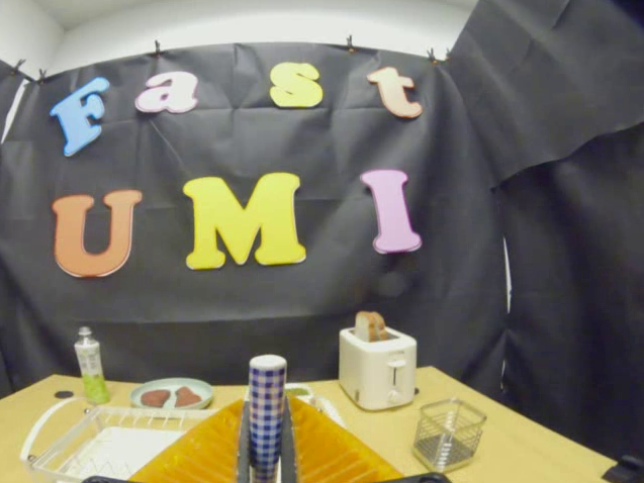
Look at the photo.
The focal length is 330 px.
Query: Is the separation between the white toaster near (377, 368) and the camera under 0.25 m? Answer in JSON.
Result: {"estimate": false}
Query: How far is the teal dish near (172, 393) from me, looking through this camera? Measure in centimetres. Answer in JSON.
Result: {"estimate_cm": 64.4}
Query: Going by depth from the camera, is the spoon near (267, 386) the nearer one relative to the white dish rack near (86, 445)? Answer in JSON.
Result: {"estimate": true}
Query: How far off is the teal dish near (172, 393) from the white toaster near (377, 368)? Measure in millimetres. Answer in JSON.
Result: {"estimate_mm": 492}
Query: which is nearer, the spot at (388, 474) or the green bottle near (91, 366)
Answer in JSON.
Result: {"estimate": "spot at (388, 474)"}
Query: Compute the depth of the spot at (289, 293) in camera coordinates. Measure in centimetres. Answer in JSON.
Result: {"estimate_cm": 90.8}
